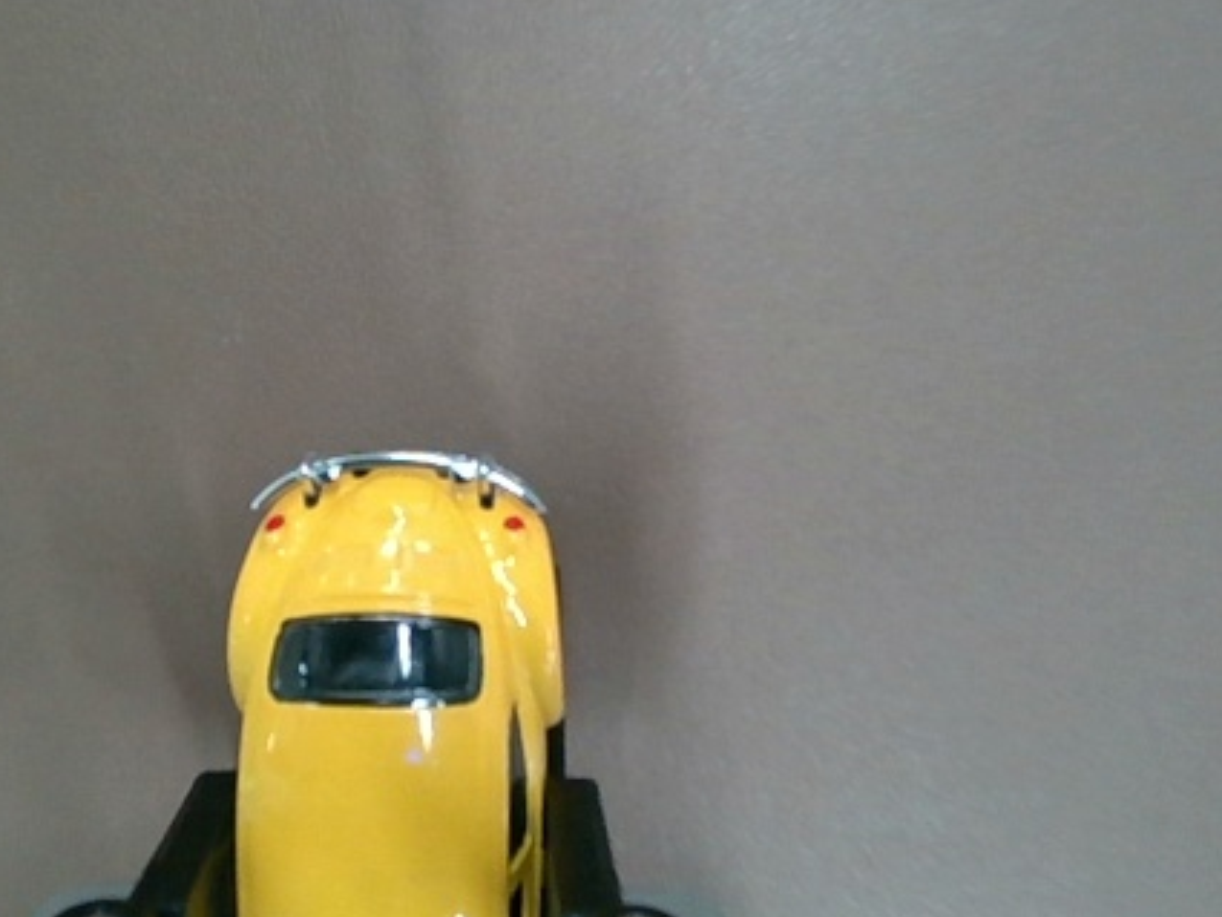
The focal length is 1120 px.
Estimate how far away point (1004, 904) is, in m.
0.17
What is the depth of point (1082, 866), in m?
0.17
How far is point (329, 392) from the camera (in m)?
0.17
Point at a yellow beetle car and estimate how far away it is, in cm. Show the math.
Pixel: (395, 671)
Edge pixels: (240, 787), (541, 787)
Size in pixels = 541 − 240 = 301 px
Physical size ≈ 3.8 cm
Depth = focal length × physical size / size in pixels = 1120 × 3.8 / 301 = 14.1 cm
